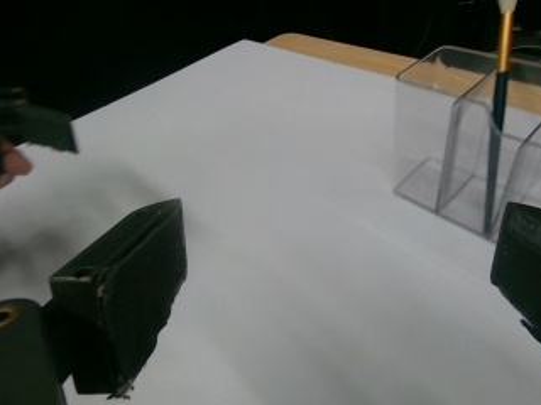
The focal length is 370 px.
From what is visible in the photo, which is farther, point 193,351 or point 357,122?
point 357,122

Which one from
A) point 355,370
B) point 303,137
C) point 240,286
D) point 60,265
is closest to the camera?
point 355,370

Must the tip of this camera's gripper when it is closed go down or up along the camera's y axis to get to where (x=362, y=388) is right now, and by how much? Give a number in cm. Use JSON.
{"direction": "down", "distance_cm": 9.5}

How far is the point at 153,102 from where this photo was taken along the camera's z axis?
50.2cm

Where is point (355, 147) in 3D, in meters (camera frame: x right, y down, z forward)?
(0.083, -0.053, 0.351)

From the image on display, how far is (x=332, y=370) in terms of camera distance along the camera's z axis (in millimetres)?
206

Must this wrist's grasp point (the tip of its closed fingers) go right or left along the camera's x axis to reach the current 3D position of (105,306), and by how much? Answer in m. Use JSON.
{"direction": "left", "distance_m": 0.045}

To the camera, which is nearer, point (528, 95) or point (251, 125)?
point (528, 95)

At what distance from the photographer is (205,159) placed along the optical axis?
0.382 metres

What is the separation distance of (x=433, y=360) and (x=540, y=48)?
2.062 meters

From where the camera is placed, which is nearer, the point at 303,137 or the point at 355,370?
the point at 355,370

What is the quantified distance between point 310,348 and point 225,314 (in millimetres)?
62

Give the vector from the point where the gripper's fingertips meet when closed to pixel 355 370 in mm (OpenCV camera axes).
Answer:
(30, 89, 92)

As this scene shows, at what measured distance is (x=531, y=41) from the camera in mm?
1719

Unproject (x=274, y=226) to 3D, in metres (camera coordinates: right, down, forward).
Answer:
(0.004, 0.020, 0.295)

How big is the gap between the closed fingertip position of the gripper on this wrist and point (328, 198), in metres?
0.198

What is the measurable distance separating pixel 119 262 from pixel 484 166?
0.219m

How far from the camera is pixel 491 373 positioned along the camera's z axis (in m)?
0.186

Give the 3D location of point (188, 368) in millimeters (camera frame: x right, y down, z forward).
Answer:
(-49, 100, 225)

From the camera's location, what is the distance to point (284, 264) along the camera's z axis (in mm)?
267

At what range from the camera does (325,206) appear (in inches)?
11.85

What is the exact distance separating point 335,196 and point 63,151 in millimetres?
200

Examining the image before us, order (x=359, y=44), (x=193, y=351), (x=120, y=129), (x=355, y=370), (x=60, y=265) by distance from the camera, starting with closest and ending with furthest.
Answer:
(x=355, y=370) < (x=193, y=351) < (x=60, y=265) < (x=120, y=129) < (x=359, y=44)

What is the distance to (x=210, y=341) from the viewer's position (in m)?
0.235

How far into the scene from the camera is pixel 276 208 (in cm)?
31.1

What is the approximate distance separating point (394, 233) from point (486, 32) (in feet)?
5.460

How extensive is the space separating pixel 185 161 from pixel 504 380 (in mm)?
322
